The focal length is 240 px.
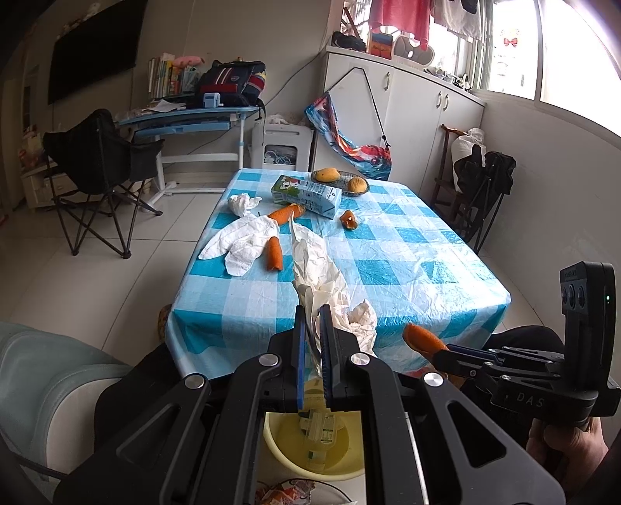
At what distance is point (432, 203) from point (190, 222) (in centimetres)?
156.7

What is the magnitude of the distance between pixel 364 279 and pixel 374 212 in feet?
0.739

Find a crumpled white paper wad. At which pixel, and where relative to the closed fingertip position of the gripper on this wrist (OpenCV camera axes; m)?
(321,283), offset (0.007, -0.018, 0.003)

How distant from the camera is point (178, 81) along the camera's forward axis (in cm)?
105.5

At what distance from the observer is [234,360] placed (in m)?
0.254

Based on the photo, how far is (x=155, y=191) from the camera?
138.7cm

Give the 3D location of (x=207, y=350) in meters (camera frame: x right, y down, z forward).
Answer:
(-0.113, 0.109, 0.236)

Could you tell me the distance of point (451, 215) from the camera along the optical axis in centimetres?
134.2

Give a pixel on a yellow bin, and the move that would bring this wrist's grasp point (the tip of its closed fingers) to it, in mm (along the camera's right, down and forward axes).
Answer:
(299, 450), offset (-22, 412, 272)

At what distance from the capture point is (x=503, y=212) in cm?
115.9

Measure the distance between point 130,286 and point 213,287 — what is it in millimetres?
773

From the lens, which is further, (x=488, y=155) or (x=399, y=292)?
(x=488, y=155)

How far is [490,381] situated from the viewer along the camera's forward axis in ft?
0.338

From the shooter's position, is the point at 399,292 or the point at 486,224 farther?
the point at 486,224

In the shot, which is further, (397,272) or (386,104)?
(386,104)

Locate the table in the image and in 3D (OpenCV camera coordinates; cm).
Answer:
(427,248), at (20.7, -0.6, 38.4)

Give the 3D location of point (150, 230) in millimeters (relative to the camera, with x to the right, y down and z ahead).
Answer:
(-826, -116, 1052)

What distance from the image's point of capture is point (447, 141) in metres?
1.299

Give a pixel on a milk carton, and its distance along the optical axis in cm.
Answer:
(306, 194), 41.0 cm

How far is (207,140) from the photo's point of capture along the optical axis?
4.532 feet

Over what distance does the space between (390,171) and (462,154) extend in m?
0.506
